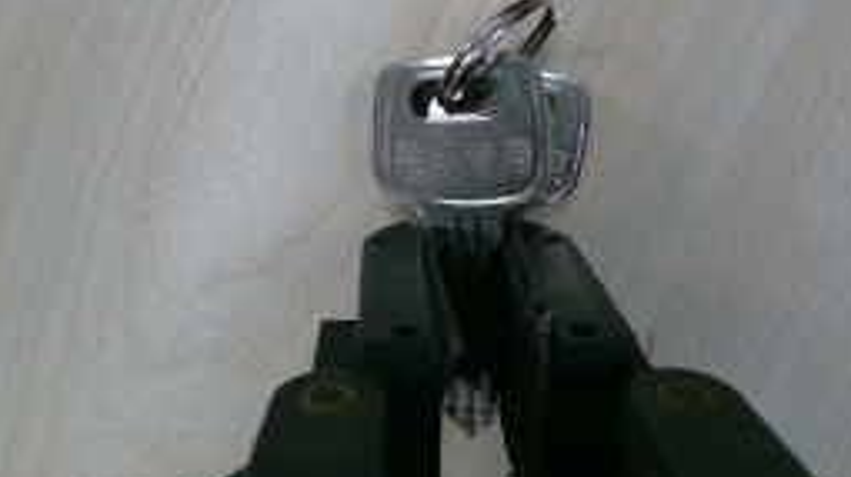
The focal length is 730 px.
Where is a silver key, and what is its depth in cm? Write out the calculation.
Pixel: (458, 161)
Opposite edges: (375, 151), (548, 151)
Apparent size = 548 - 375 = 173 px
True size ~ 2.3 cm
Depth = focal length * true size / apparent size = 730 * 2.3 / 173 = 9.7 cm
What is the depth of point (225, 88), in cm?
11.5
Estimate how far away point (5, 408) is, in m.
0.12
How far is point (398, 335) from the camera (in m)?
0.08
